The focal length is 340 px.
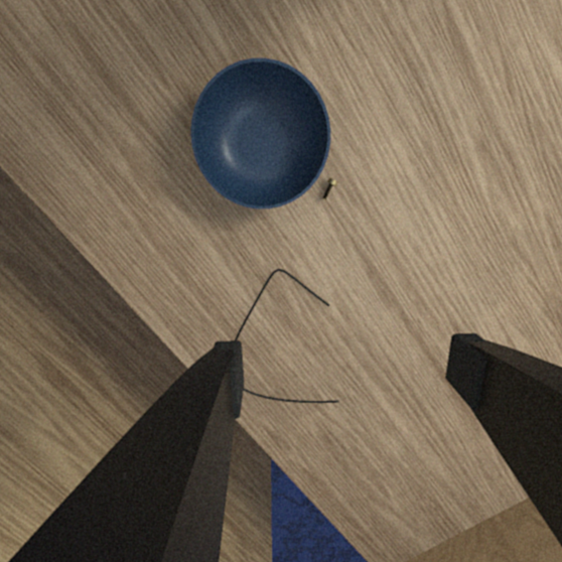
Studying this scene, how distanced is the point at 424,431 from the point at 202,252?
0.40 meters

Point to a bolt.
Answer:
[329,187]

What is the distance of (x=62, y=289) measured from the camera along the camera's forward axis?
0.68m

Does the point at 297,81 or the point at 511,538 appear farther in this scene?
the point at 511,538

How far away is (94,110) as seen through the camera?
0.35 metres

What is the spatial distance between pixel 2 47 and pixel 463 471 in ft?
2.53

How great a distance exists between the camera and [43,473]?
443mm

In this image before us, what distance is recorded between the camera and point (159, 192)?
0.37 meters

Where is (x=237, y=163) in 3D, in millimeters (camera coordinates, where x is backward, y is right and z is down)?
(-361, -47, -127)

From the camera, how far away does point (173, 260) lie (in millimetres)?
394

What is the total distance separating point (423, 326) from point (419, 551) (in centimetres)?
40.5

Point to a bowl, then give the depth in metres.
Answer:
[261, 133], 0.354 metres

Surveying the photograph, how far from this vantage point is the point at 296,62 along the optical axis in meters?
0.34

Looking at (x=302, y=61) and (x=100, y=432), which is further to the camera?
(x=100, y=432)

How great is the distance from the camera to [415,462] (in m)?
0.50

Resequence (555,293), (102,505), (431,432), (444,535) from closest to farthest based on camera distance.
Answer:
(102,505) < (555,293) < (431,432) < (444,535)

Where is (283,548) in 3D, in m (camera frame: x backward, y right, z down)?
(-1.782, 0.012, 1.419)

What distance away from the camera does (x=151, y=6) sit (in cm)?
32.2

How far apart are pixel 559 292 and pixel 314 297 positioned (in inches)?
12.25
